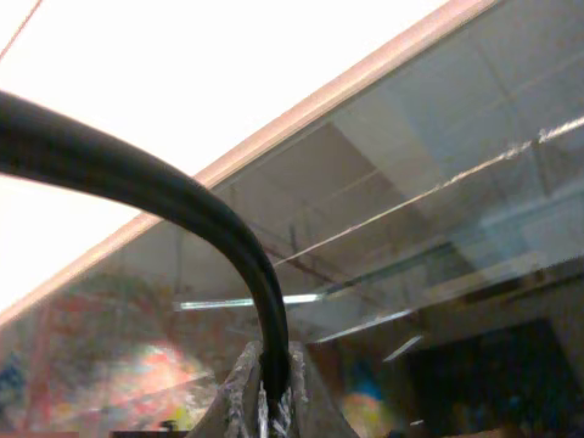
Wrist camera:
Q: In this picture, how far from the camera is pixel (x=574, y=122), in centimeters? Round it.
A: 105 centimetres
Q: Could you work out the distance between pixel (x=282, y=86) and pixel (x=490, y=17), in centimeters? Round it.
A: 47 centimetres
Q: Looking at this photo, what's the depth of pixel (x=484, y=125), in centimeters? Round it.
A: 107 centimetres
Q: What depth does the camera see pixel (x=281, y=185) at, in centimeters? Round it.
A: 116 centimetres
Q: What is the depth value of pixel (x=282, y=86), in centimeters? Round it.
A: 90 centimetres
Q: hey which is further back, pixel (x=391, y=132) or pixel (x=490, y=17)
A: pixel (x=391, y=132)
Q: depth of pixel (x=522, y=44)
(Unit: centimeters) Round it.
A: 90 centimetres
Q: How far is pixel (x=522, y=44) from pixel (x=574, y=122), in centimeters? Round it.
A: 30 centimetres
